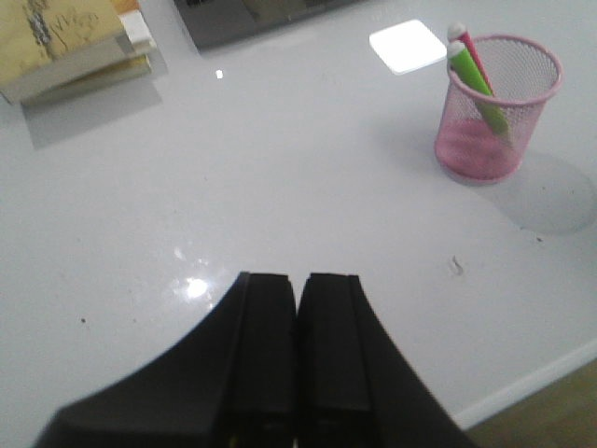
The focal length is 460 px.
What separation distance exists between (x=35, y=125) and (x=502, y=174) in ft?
1.653

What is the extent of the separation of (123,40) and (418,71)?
1.090 ft

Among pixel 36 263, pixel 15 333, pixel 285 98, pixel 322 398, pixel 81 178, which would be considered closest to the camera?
pixel 322 398

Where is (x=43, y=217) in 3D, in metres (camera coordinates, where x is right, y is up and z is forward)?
(-0.249, -0.014, 0.449)

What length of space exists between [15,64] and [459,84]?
1.485 feet

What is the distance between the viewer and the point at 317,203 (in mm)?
431

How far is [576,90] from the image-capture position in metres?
0.490

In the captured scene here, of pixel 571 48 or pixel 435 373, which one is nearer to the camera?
pixel 435 373

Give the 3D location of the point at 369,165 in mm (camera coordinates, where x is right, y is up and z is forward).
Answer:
(70, 37, 452)

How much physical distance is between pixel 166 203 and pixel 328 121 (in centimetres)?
18.9

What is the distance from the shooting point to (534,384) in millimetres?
321

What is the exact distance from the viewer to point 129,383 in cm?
7.0

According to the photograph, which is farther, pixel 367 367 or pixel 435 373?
pixel 435 373

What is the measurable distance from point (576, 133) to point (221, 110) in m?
0.369

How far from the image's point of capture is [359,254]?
1.293 ft

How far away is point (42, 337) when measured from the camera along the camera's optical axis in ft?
1.225

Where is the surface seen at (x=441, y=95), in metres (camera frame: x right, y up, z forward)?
(0.155, 0.117, 0.502)

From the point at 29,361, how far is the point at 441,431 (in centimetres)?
38.7

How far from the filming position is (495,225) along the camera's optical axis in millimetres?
400

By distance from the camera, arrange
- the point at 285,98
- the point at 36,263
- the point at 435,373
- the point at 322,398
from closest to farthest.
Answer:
the point at 322,398 → the point at 435,373 → the point at 36,263 → the point at 285,98

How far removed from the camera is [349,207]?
16.69 inches

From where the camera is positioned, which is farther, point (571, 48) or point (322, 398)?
point (571, 48)

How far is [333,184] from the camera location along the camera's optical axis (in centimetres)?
44.2
